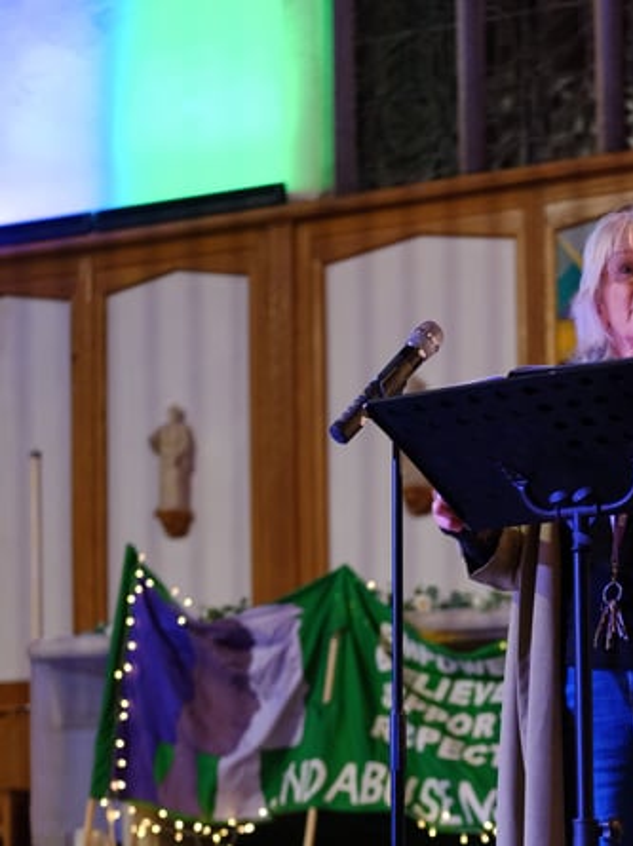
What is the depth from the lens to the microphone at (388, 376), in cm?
473.0
